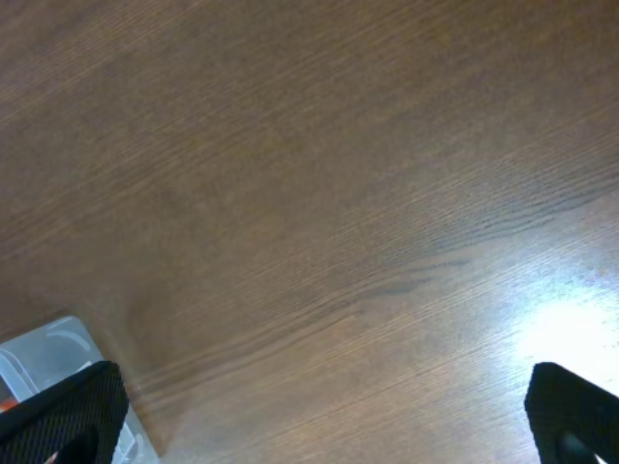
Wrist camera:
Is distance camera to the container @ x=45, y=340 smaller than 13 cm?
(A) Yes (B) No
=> (B)
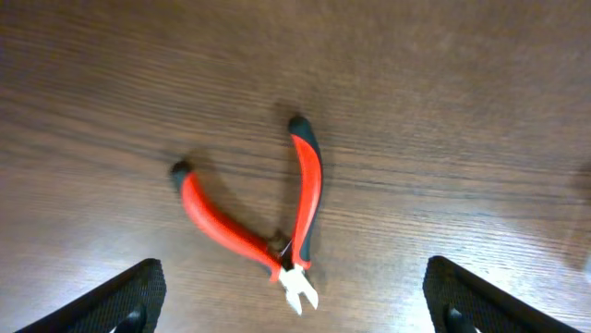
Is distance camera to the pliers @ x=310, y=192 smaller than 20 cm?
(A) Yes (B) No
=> (A)
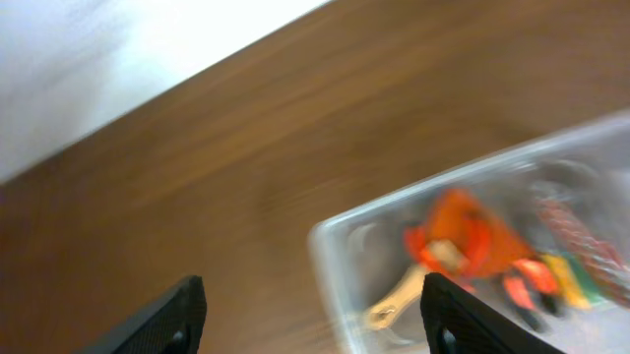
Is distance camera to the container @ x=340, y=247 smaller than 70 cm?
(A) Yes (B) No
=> (A)
